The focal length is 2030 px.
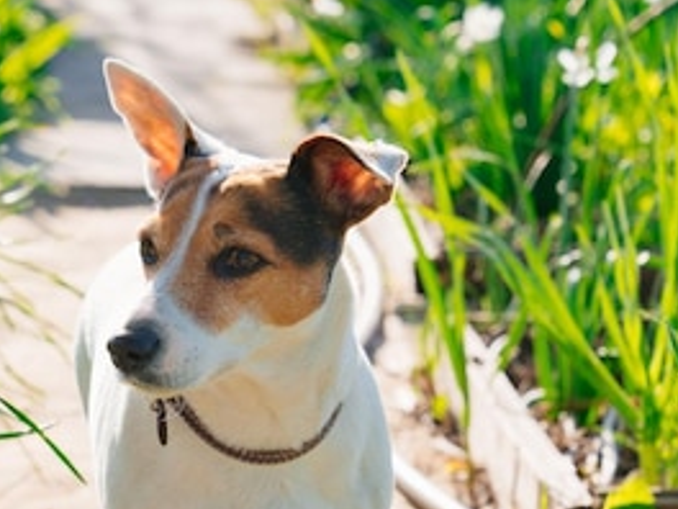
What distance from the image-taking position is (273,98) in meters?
8.56

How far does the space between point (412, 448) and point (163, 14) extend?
6.27m

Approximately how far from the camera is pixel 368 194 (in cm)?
279

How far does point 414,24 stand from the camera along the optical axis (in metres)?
6.68

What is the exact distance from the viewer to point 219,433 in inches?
112

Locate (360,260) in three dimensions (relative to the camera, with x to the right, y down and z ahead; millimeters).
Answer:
(62, 18, 5773)

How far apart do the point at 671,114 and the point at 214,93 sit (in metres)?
3.80

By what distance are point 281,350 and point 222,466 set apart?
8.3 inches

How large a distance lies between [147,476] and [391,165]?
57 cm

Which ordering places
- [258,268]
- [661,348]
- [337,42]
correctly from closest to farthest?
[258,268] < [661,348] < [337,42]

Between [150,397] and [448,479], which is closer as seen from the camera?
[150,397]

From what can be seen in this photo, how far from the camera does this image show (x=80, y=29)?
10175mm

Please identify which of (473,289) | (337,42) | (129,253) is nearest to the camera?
(129,253)

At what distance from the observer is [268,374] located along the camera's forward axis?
2.79 m

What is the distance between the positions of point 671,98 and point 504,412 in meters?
0.79

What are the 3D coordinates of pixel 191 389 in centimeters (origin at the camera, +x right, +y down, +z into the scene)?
(-19, 18, 266)

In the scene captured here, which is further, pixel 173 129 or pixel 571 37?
pixel 571 37

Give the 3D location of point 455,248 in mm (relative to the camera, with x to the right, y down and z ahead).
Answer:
(268, -14, 4691)

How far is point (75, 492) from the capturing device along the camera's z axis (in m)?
4.54

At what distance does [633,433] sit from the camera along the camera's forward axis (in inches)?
177

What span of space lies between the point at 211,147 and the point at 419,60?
3.13 meters

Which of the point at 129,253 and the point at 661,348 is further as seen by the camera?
the point at 661,348
